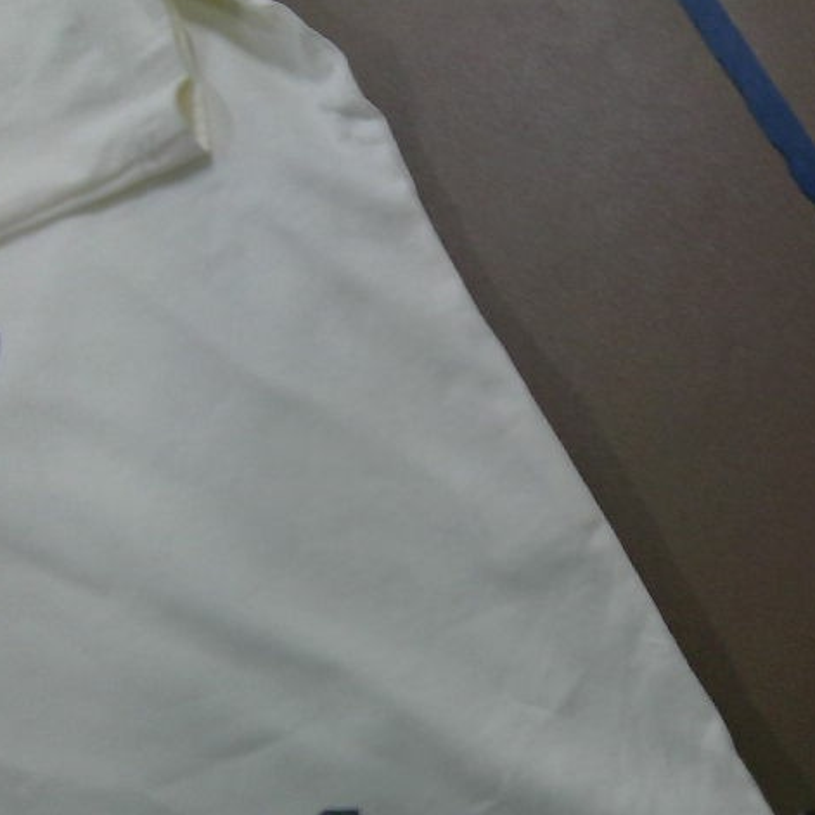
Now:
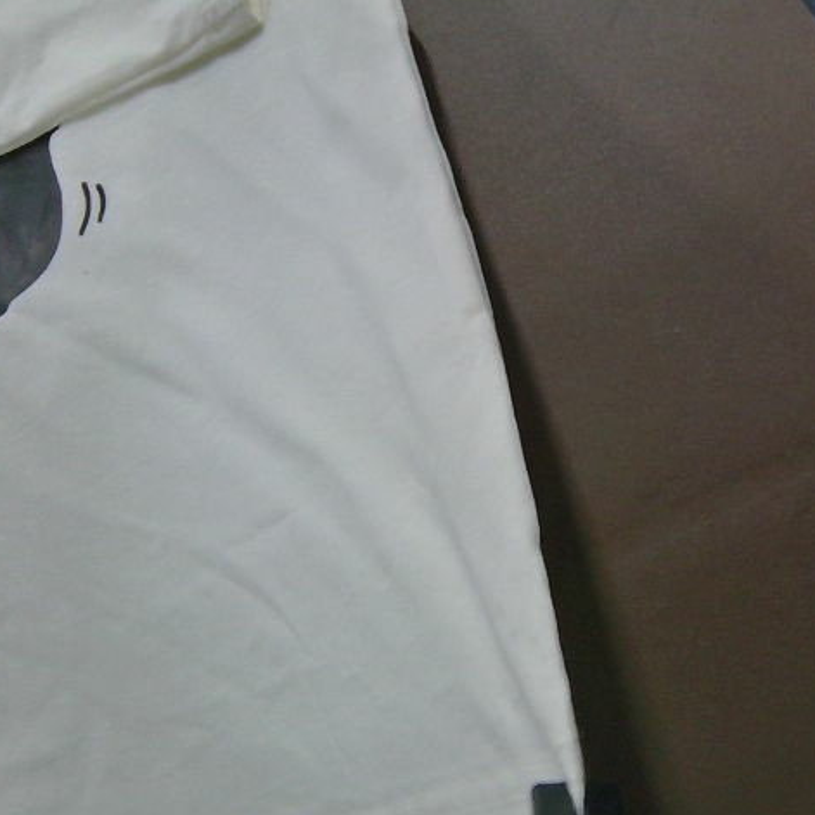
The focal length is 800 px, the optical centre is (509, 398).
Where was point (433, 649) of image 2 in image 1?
out of view
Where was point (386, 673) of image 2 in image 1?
out of view
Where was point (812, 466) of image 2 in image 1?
out of view
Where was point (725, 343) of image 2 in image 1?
out of view
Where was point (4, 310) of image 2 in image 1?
out of view
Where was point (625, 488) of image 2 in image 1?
out of view
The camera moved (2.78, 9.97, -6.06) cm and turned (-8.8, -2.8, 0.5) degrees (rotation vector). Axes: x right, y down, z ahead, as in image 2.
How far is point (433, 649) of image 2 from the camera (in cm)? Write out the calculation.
Match in image 1: out of view, so can't triangulate
Depth by eye ≈ 25.6 cm
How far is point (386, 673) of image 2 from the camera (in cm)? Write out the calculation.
Match in image 1: out of view, so can't triangulate
Depth by eye ≈ 26.4 cm
